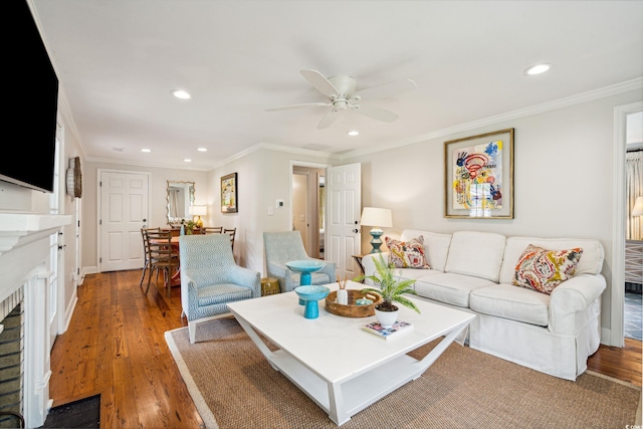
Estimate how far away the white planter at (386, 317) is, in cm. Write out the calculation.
Endpoints: (375, 316), (398, 316)
Actual span ≈ 14.0 cm
Span in pixels = 398 − 375 = 23 px
Focal length ≈ 300 px
Distance from the camera = focal length × actual span ÷ span in pixels = 300 × 14.0 ÷ 23 = 182.6 cm
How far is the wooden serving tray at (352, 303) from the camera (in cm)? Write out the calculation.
Endpoints: (325, 299), (378, 302)
Actual span ≈ 36.9 cm
Span in pixels = √((378 − 325)² + (302 − 299)²) = 53 px
Distance from the camera = focal length × actual span ÷ span in pixels = 300 × 36.9 ÷ 53 = 208.9 cm
